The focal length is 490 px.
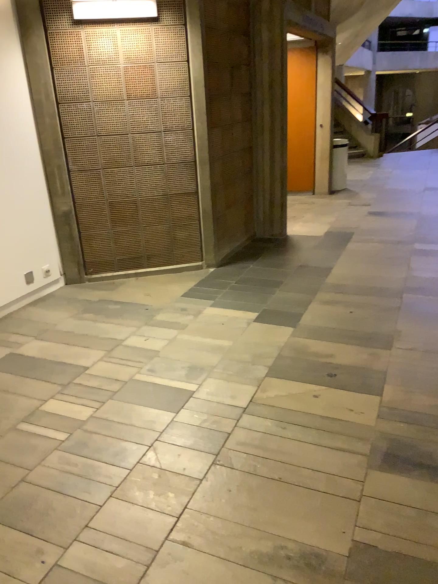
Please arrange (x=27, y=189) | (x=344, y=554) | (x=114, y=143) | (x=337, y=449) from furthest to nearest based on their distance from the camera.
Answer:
(x=114, y=143), (x=27, y=189), (x=337, y=449), (x=344, y=554)

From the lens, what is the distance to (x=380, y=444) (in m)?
2.07

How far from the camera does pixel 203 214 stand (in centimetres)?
424

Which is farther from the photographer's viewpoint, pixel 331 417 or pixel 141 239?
pixel 141 239

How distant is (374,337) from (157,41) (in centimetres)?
271

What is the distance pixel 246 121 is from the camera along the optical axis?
465cm

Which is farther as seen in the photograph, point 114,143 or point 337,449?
point 114,143

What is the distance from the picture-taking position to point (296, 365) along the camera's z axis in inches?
108

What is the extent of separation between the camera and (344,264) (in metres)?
4.31

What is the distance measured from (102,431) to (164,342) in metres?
0.91

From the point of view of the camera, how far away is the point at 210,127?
4.34 m

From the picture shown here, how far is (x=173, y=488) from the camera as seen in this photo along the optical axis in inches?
75.2

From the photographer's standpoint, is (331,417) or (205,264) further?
(205,264)

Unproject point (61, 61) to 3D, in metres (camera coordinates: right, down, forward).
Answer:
(-1.16, -1.67, 3.61)

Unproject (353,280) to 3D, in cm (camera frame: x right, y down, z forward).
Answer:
(110, -4, 393)

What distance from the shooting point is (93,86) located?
3.72m

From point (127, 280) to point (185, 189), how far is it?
3.03ft

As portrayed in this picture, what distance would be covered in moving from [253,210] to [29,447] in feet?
11.1

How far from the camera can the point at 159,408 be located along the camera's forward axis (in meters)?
2.42

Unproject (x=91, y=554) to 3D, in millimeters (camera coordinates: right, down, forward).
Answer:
(-431, 914, 1651)

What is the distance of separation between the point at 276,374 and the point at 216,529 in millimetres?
1069

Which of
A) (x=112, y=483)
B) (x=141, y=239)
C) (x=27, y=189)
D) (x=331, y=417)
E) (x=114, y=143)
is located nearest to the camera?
(x=112, y=483)

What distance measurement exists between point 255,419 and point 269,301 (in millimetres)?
1429
